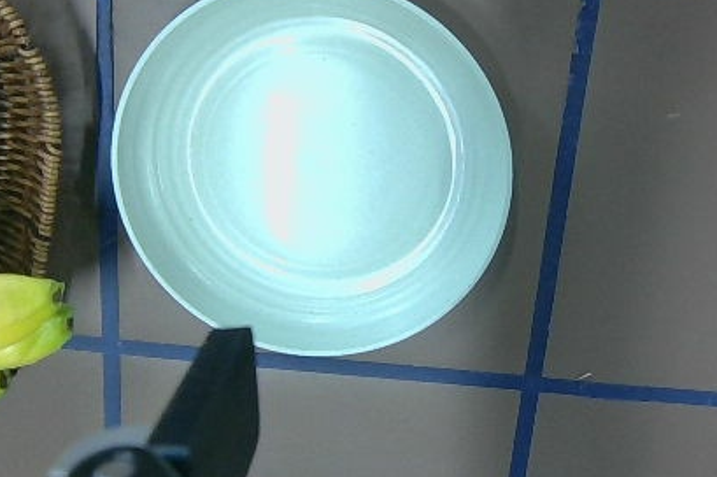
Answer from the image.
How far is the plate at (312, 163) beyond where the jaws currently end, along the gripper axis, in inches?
about 10.3 inches

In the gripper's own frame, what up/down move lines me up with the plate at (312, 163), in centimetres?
2.7 centimetres down

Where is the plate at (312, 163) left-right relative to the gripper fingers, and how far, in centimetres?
8.4 centimetres to the left

